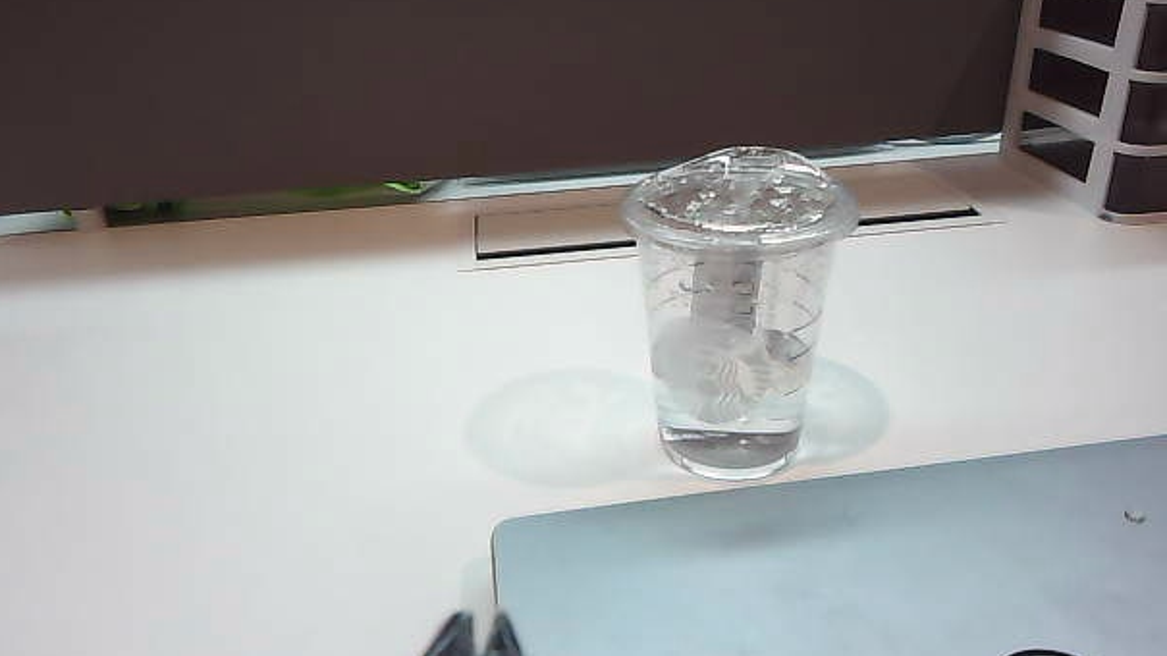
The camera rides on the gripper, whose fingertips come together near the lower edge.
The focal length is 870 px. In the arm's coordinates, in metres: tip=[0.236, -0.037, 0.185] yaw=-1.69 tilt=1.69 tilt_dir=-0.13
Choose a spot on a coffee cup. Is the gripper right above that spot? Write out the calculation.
Coffee cup: at (737, 315)
Spot straight below the gripper: below the image
Gap right in the image ≈ 0.070 m
Gap up in the image ≈ 0.241 m
Image right, in the arm's axes = (cos(yaw), sin(yaw)) = (cos(-1.69), sin(-1.69)) = (-0.119, -0.993)
Image up, in the arm's axes = (-sin(yaw), cos(yaw)) = (0.993, -0.119)
Move = gap right * image right + gap up * image up = 0.070 * (-0.119, -0.993) + 0.241 * (0.993, -0.119) = (0.231, -0.098) m
Goal = tip + move = (0.236, -0.037) + (0.231, -0.098) = (0.467, -0.135) m
Length of the move = sqrt(0.231^2 + (-0.098)^2) = 0.251 m
Lined up (within 0.02 m)? 0.251 >= 0.02, so no
